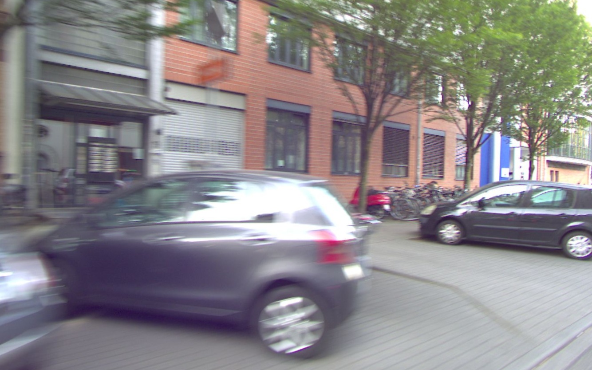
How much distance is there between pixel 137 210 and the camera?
4.15 metres

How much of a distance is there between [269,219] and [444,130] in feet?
74.4

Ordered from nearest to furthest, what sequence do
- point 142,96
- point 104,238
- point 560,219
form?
point 104,238, point 560,219, point 142,96

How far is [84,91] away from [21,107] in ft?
4.93

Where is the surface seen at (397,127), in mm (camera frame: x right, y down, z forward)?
(4754, -2661, 21702)

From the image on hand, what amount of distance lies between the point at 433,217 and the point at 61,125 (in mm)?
10558

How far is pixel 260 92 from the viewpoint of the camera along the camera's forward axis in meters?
15.2

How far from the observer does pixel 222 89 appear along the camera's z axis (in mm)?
14204

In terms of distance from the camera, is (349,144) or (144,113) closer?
(144,113)

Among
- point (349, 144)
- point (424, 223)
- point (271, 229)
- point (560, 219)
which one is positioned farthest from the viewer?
point (349, 144)

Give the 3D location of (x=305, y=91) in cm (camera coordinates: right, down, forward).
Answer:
(31, -342, 1687)

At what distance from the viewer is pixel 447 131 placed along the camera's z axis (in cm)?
2494

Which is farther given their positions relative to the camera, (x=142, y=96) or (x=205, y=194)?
(x=142, y=96)

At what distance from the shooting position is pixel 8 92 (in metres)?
9.59

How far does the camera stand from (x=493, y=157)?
1231 inches

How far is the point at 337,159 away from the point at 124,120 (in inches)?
367

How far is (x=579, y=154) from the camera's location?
39072 mm

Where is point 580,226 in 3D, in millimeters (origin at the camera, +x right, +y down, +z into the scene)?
(5982, 839, 10184)

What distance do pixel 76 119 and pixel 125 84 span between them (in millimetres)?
1749

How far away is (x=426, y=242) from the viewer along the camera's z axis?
1018 cm

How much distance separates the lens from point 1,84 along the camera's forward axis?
9.46m

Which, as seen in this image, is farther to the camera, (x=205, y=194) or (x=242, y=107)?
(x=242, y=107)

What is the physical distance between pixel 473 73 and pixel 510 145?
69.9 ft
